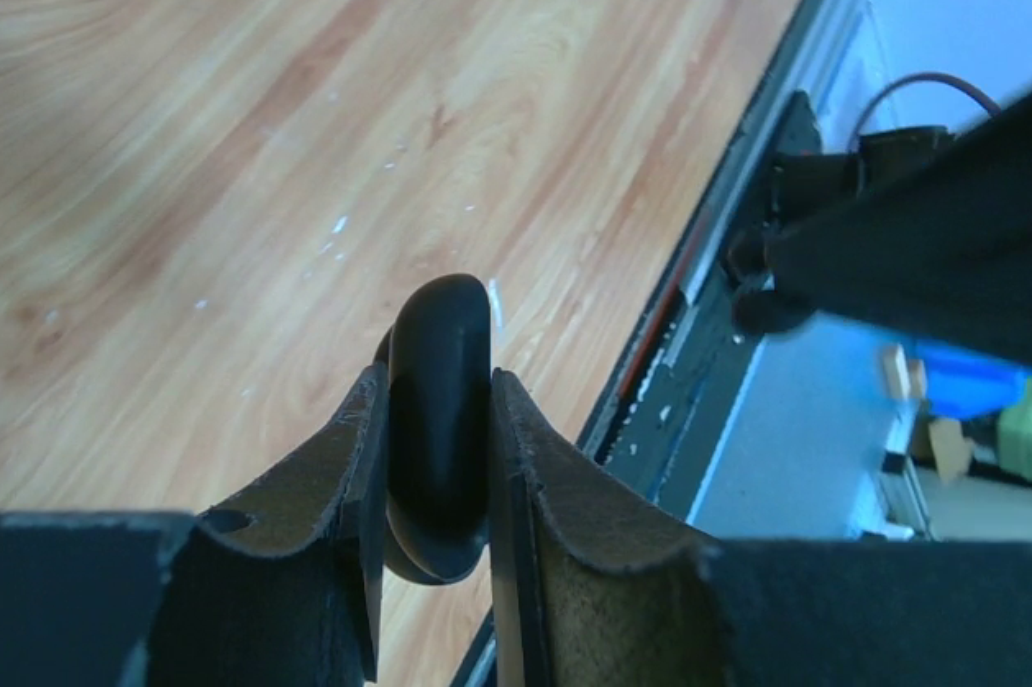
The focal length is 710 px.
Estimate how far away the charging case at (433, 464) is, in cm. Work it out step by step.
Real span ≈ 6.5 cm
Edge pixels: (433, 281), (433, 584)
Span in pixels = 584 − 281 = 303 px
Distance = focal length × real span / span in pixels = 710 × 6.5 / 303 = 15.2 cm
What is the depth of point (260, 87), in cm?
27.8
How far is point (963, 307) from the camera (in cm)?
14.4
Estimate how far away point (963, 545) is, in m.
0.034
